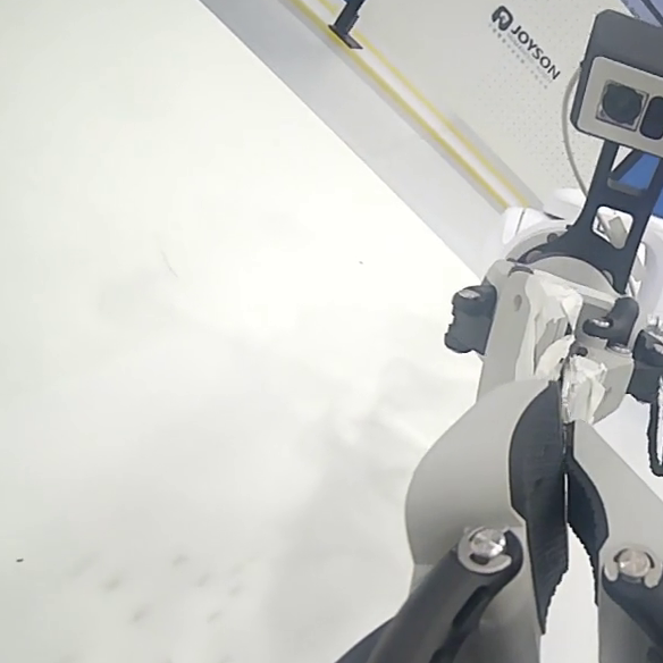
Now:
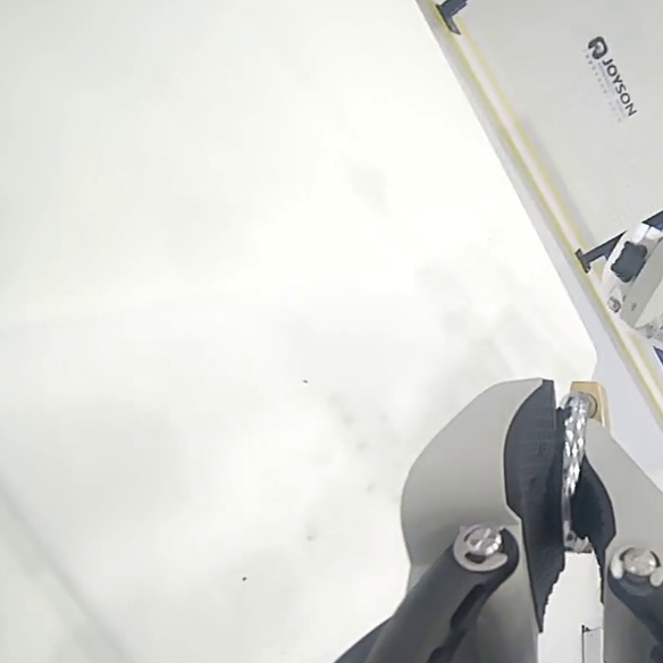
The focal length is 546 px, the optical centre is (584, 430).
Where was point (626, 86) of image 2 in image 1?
[542, 50]
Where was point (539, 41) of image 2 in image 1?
[442, 30]
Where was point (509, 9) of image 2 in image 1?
[402, 7]
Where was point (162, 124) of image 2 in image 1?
out of view
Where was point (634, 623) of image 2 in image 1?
on the gripper
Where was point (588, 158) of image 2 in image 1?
[525, 136]
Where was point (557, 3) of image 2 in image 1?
out of view
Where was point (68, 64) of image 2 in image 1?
out of view
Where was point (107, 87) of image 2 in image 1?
out of view
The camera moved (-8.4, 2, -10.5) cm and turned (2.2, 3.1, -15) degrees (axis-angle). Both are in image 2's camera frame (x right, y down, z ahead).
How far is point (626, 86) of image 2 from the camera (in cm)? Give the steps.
Same point in image 1: (542, 50)
Lens distortion: too large to triangulate
Depth by eye ≈ 261.2 cm
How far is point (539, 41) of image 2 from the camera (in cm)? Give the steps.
Same point in image 1: (442, 30)
Lens distortion: too large to triangulate
Depth by eye ≈ 261.6 cm
